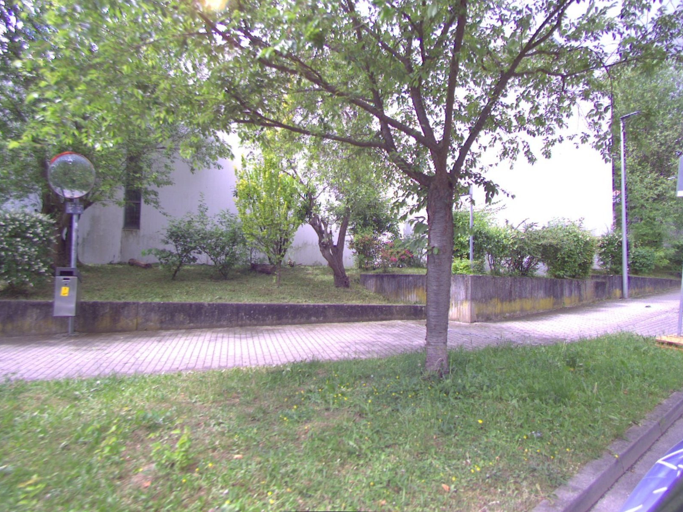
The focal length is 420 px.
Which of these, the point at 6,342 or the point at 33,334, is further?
the point at 33,334

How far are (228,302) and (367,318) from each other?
300 centimetres

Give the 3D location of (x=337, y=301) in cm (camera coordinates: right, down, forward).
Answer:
(-8, 97, 947)

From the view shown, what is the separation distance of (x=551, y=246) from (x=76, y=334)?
36.0ft

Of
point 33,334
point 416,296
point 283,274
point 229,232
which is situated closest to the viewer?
point 33,334

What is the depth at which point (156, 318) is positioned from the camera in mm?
8270

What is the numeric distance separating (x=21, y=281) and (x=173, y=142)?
18.8 ft

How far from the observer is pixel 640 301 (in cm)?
1298

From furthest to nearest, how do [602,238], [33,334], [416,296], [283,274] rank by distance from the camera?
[602,238], [283,274], [416,296], [33,334]

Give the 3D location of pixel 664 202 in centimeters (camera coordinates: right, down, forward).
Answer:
(1510, -240, 2016)

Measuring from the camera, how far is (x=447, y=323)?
8.84 meters

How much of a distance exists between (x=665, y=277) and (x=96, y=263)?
21.6m

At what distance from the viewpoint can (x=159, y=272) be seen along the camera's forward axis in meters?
11.8

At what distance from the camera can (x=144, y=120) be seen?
3.11 m

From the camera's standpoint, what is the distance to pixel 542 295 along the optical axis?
11.2m

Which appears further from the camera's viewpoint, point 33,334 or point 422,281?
point 422,281

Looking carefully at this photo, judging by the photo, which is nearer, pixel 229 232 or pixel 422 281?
pixel 422 281

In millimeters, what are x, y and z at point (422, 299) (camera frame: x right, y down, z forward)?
(1908, 995, 10053)

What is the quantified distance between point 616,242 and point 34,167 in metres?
17.0

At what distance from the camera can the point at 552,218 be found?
12389 millimetres

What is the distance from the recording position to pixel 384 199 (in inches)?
422

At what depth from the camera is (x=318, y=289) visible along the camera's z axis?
427 inches

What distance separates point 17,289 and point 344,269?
846 centimetres
